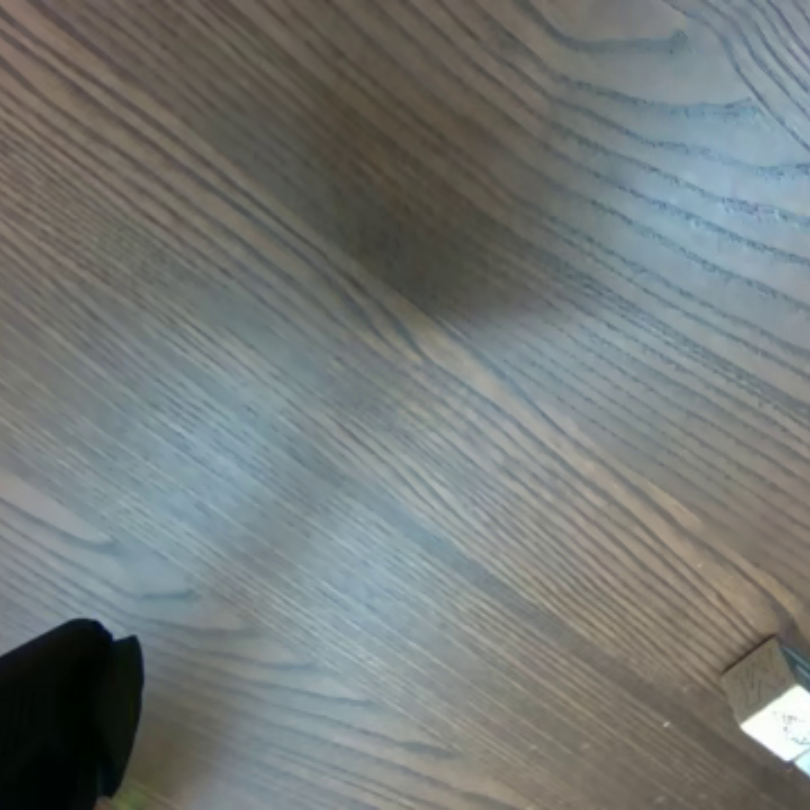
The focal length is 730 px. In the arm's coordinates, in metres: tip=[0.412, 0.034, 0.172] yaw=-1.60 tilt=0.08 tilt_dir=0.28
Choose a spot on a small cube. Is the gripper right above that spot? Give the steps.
Small cube: pixel (790, 718)
Where the gripper would land: (484, 314)
Gap right in the picture: about 0.123 m
Gap up in the picture: about -0.153 m
Picture right, in the arm's axes = (cos(yaw), sin(yaw)) = (cos(-1.60), sin(-1.60)) = (-0.029, -1.000)
Picture up, in the arm's axes = (-sin(yaw), cos(yaw)) = (1.000, -0.029)
Move = gap right * picture right + gap up * picture up = 0.123 * (-0.029, -1.000) + (-0.153) * (1.000, -0.029) = (-0.157, -0.119) m
Target = tip + move = (0.412, 0.034) + (-0.157, -0.119) = (0.255, -0.085) m
Distance to move = sqrt((-0.157)^2 + (-0.119)^2) = 0.197 m
Lined up (within 0.02 m)? 0.197 >= 0.02, so no
